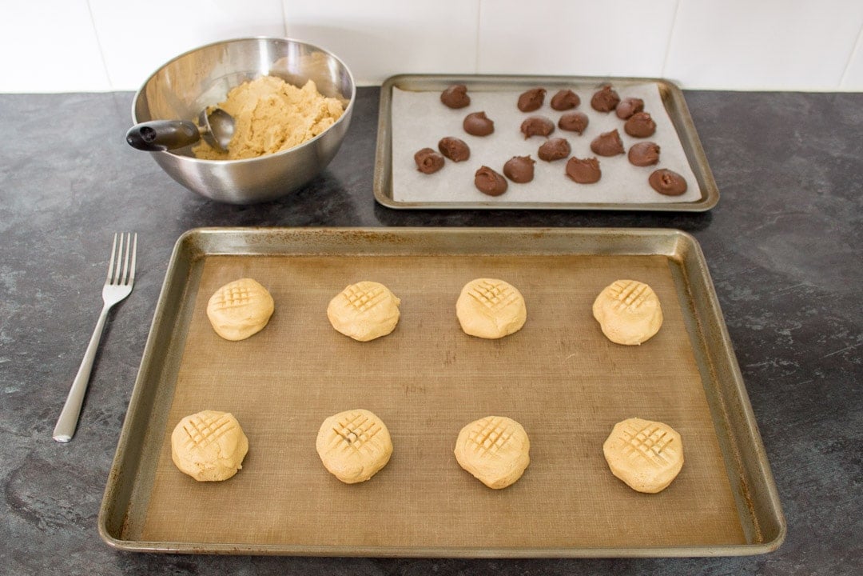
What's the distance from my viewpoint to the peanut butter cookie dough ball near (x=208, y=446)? 26.7 in
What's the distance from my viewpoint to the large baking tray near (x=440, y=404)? 28.9 in
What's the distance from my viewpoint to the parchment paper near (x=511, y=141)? 36.3 in
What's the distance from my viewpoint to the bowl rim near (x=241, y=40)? 35.0 in
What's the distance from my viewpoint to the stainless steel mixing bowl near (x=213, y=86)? 35.6 in
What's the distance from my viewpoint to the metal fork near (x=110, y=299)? 31.3 in
